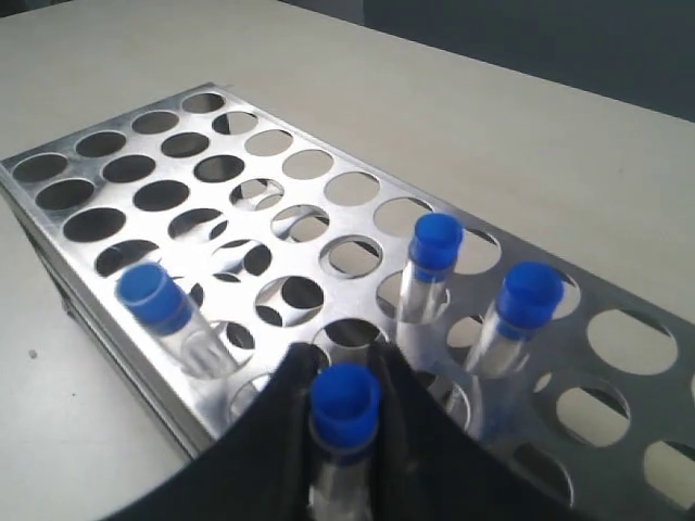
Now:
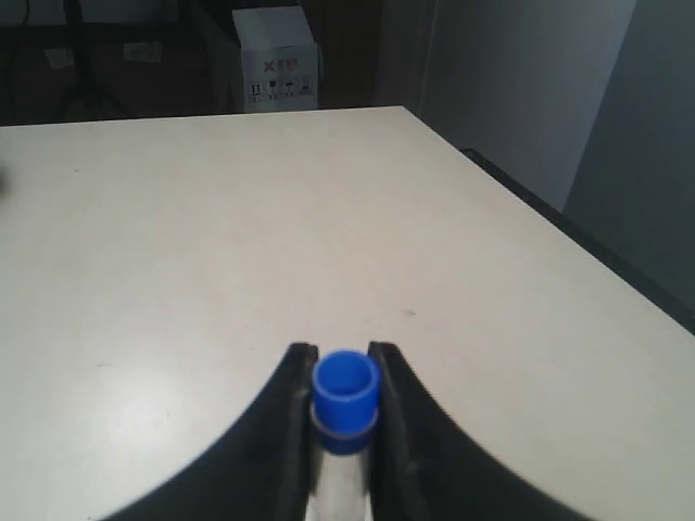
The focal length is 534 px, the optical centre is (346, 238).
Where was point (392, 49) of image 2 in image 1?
out of view
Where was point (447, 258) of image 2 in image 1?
[251, 52]
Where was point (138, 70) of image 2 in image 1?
out of view
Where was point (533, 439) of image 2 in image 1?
[329, 119]
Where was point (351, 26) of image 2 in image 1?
out of view
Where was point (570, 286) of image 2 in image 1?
[348, 44]
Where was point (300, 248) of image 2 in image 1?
[124, 75]
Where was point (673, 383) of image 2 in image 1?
[421, 72]
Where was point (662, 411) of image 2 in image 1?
[414, 86]
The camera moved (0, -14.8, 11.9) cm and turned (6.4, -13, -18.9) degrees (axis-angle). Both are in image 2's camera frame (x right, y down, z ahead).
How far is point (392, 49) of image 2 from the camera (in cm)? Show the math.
Match in image 1: out of view, so can't triangulate
Depth ≈ 152.4 cm
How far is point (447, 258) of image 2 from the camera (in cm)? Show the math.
Match in image 1: (251, 52)
Lens distortion: small
With the camera's turn undone = (251, 52) rotated by (-6.4, 13, 18.9) degrees = (426, 116)
Shift in y = 116 − 258 = -142 px
Pixels from centre = 116 − 238 = -122 px
Depth = (focal length × move down − pixels from centre × move ahead) / shift = (534 × (-14.8) − (-122) × 11.9) / (-142) = (-7903.2 − (-1451.8)) / (-142) = -6451.4 / (-142) = 45.4 cm
